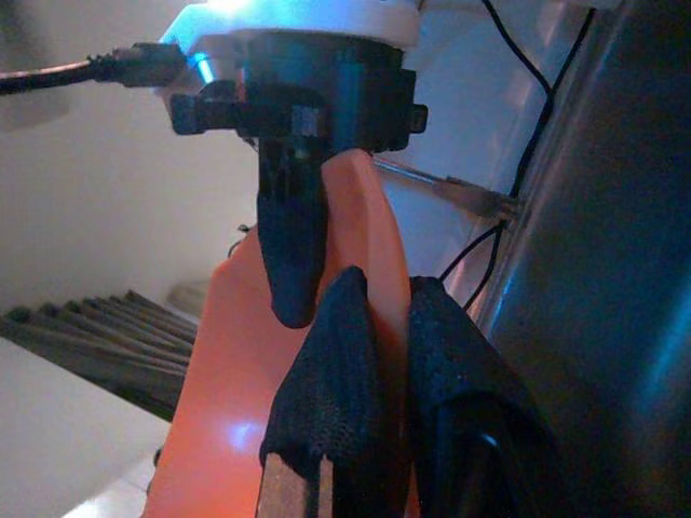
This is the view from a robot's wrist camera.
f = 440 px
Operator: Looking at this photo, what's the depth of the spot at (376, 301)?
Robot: It's roughly 8.1 centimetres from the lens.
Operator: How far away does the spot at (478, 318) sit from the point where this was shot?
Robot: It's roughly 45.2 centimetres from the lens.
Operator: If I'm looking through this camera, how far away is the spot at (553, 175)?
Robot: About 42.6 centimetres.
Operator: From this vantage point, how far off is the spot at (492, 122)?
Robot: 52.1 centimetres or so.
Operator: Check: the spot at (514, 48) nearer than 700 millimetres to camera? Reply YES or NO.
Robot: YES
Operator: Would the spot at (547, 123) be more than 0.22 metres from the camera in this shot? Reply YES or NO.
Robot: YES
